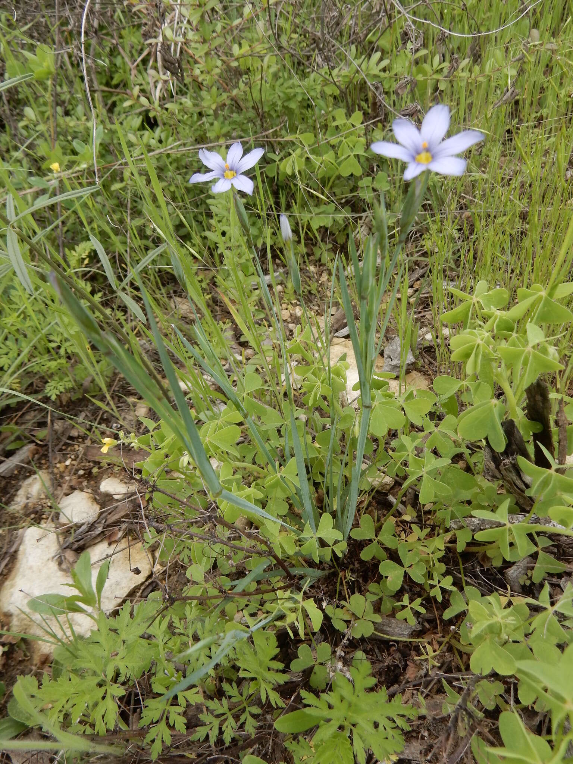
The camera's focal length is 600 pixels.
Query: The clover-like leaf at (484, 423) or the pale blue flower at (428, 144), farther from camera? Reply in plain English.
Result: When the clover-like leaf at (484, 423) and the pale blue flower at (428, 144) are compared by camera distance, the farther is the clover-like leaf.
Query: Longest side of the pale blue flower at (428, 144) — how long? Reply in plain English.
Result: Tip to tip, the pale blue flower at (428, 144) measures about 2.6 centimeters.
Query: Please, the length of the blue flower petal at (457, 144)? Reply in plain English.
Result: The longest measurement of the blue flower petal at (457, 144) is around 1.3 centimeters.
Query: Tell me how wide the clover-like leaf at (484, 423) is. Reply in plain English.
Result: For the clover-like leaf at (484, 423), the width is 1.3 centimeters.
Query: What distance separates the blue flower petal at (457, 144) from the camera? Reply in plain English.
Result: Seen from the camera, the blue flower petal at (457, 144) lies at a depth of 13.9 centimeters.
